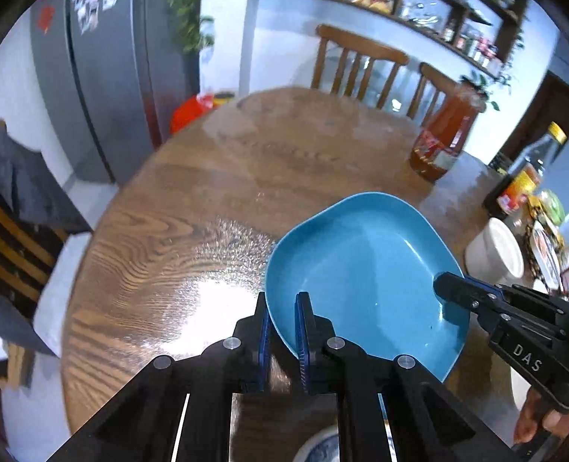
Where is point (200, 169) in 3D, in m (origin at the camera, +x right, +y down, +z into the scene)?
(-0.099, -0.073, 0.253)

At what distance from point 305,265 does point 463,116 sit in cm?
31.9

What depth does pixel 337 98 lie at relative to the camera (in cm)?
43.4

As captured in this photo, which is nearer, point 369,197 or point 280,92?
point 369,197

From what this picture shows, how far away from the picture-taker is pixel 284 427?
12.6 centimetres

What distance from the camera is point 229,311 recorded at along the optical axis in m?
0.172

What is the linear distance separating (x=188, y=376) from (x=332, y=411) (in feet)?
0.454

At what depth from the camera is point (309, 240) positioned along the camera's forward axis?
142mm

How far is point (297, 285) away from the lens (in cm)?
13.2

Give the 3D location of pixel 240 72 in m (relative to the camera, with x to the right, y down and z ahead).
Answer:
(-0.227, -0.828, 0.977)

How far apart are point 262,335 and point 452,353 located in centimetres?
12.5

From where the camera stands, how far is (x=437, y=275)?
0.143 meters

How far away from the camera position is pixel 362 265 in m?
0.147

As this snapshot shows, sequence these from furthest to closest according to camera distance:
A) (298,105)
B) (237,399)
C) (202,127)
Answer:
(298,105) > (202,127) > (237,399)

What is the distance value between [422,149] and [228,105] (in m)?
0.327

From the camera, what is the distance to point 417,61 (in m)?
0.822

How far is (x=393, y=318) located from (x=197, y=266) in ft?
0.525

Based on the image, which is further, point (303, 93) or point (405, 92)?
point (405, 92)

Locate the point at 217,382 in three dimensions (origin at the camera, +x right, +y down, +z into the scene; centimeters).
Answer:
(-2.0, 4.5, 5.5)

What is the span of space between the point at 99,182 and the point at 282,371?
1.593 m

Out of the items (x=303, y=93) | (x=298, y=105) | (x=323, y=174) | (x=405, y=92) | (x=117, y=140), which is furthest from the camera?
(x=405, y=92)

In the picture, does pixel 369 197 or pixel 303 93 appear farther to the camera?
pixel 303 93

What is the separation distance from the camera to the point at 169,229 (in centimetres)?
20.4
